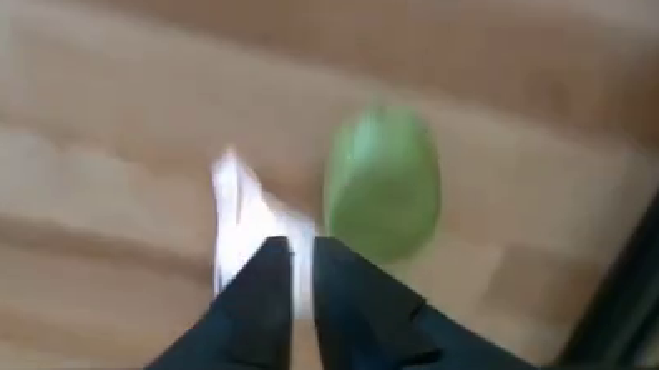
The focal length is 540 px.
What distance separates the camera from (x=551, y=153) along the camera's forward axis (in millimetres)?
224

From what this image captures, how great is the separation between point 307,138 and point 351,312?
0.13 meters

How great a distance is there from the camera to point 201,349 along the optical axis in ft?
0.20

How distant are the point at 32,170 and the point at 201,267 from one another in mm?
78

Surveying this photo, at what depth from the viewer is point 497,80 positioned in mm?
208

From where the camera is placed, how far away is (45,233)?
0.679 feet

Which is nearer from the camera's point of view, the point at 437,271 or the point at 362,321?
the point at 362,321

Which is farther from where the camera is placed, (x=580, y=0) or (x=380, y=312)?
(x=580, y=0)

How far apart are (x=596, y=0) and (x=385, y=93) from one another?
0.260 feet

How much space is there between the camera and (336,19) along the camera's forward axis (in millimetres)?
189

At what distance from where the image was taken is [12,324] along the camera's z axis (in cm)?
22.3

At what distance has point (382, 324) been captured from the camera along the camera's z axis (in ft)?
0.23

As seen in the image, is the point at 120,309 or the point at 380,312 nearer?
the point at 380,312

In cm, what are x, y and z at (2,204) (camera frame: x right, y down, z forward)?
(-13.0, 0.8, 19.9)

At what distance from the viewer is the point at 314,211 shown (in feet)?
0.72

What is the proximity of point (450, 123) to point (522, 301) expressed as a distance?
0.10m

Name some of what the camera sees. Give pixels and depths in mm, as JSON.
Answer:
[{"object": "garlic bulb", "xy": [241, 206], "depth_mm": 206}]

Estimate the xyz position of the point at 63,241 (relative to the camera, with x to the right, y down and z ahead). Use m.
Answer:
(-0.109, 0.023, 0.210)
